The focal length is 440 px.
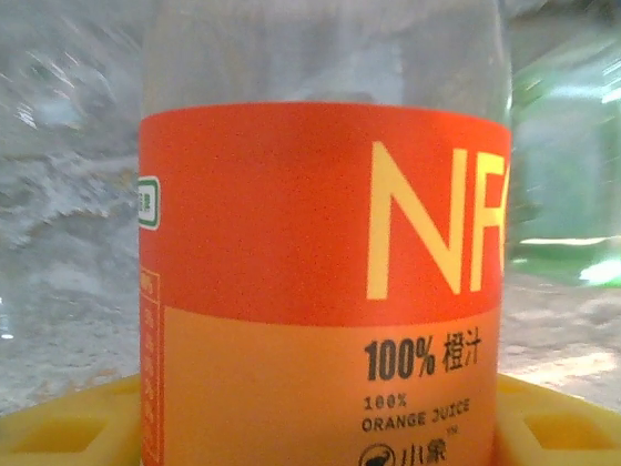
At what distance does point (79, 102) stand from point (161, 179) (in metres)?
0.098

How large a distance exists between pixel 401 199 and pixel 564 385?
127 millimetres

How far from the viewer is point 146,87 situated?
12.7cm

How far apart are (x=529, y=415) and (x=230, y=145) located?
6.2 centimetres

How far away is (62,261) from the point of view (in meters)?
0.136

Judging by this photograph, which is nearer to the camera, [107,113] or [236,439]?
[236,439]

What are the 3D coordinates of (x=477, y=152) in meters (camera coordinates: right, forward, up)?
(0.022, 0.057, 0.010)

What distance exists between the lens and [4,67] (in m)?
0.132

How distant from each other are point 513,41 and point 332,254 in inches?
4.85

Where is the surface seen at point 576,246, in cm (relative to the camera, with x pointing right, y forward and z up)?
(8.5, 13.9, -0.4)

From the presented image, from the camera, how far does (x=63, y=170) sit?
13.4 cm

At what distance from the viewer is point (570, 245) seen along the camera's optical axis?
0.139m

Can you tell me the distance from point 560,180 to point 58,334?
0.549 ft

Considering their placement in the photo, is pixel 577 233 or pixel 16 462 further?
pixel 577 233

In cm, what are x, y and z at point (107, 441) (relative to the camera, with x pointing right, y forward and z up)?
(-2.9, 6.2, -3.0)

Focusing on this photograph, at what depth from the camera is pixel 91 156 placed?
0.134 meters

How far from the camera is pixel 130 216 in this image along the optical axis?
0.444ft

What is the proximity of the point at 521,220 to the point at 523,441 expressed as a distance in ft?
0.301

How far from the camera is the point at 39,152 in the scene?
0.438 feet

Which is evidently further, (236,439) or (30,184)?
(30,184)

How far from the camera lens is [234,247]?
51 mm
